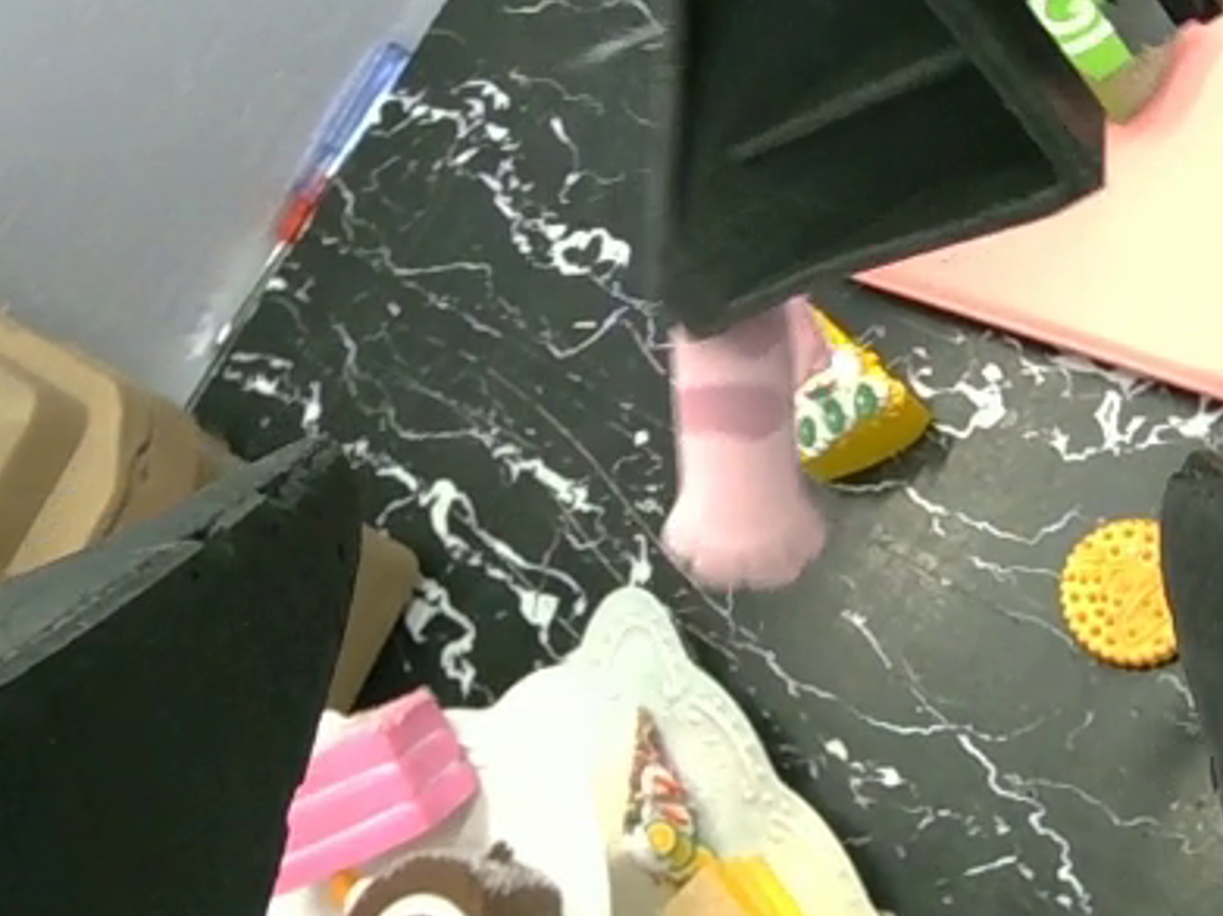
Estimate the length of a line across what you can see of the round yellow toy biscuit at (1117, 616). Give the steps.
Actual span: about 4.6 cm
Edges: (1103, 525), (1125, 668)
Span in the image = sqrt((1125 - 1103)^2 + (668 - 525)^2) = 145 px
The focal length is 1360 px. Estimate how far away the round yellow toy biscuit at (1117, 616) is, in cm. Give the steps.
Depth = focal length * actual span / span in the image = 1360 * 4.6 / 145 = 43.1 cm
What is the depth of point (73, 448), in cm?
41.9
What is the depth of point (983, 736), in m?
0.454
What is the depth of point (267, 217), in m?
0.714
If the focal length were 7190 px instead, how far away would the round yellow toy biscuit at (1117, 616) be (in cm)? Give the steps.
Depth = focal length * actual span / span in the image = 7190 * 4.6 / 145 = 228.1 cm
